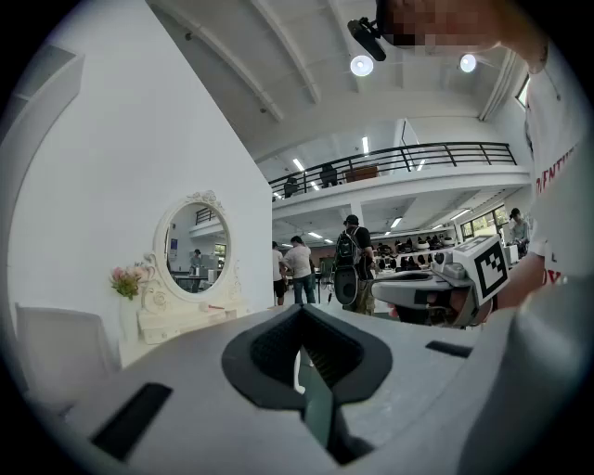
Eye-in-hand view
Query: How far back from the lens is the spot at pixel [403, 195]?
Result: The depth is 256 centimeters.
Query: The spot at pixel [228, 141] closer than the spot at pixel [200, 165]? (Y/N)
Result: N
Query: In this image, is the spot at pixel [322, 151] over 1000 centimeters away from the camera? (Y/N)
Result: N
